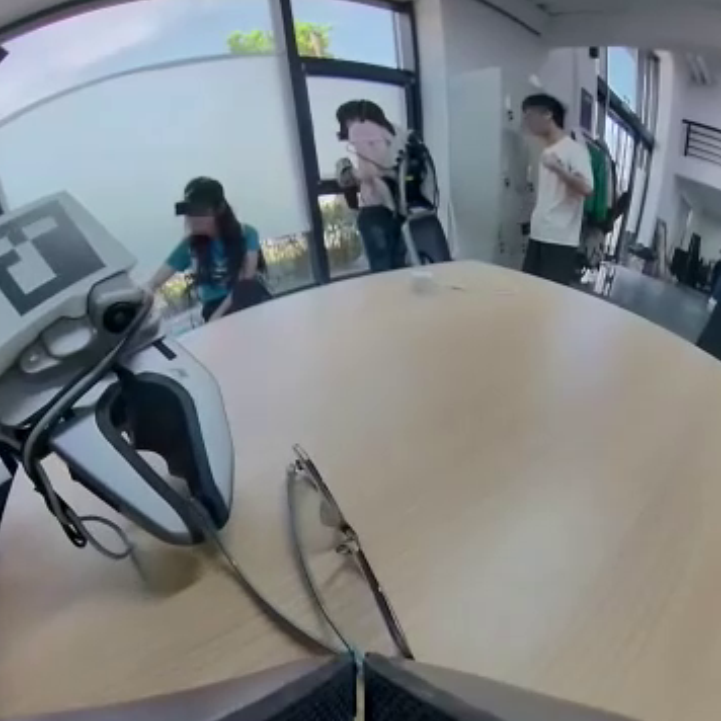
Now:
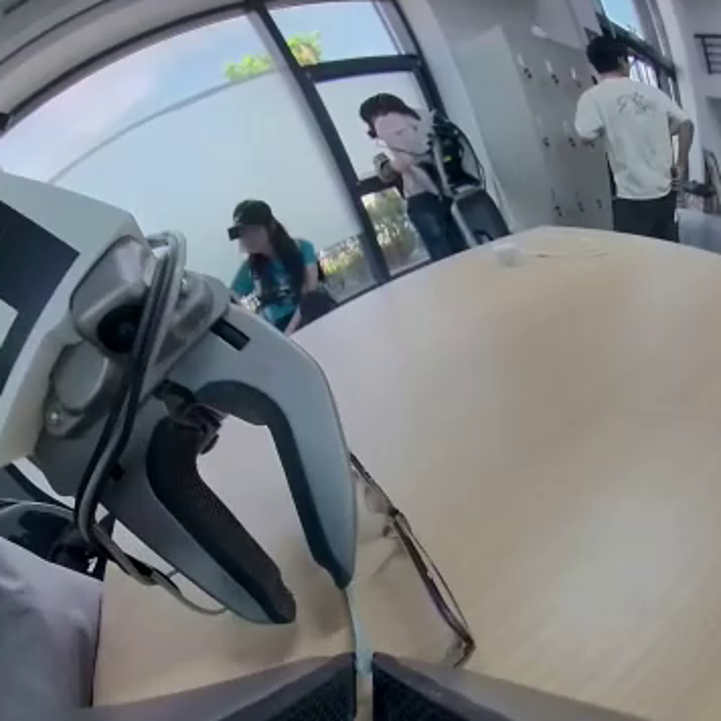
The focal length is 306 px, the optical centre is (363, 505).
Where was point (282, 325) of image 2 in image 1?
[211, 308]
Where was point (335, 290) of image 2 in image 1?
[271, 282]
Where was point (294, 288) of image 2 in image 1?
[231, 273]
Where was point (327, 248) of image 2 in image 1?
[274, 238]
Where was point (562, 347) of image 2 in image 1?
[434, 371]
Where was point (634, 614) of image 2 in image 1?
[431, 586]
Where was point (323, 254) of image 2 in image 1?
[268, 243]
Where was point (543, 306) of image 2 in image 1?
[434, 334]
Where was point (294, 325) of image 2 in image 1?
[223, 310]
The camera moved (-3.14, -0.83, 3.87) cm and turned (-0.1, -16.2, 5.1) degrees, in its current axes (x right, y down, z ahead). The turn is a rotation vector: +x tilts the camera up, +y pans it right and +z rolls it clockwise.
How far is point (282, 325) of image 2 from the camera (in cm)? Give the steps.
In image 1: (211, 308)
Lens distortion: too large to triangulate
Estimated depth: about 145.2 cm
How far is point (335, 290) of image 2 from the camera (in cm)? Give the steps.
In image 1: (271, 282)
Lens distortion: too large to triangulate
Estimated depth: about 178.6 cm
